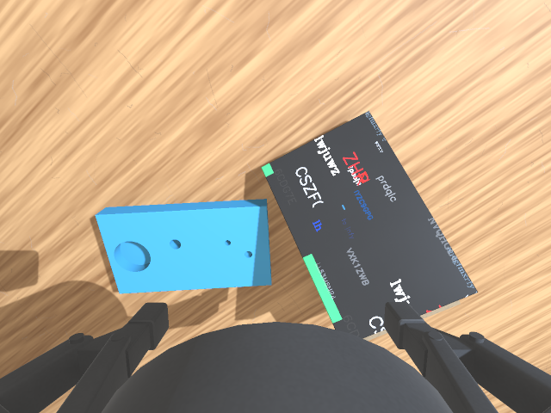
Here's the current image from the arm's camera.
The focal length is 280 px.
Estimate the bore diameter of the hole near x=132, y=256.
approximately 29 mm

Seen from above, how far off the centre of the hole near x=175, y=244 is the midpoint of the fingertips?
approximately 78 mm

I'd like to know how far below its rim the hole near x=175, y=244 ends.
approximately 8 mm

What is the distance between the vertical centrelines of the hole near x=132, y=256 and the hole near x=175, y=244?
approximately 37 mm

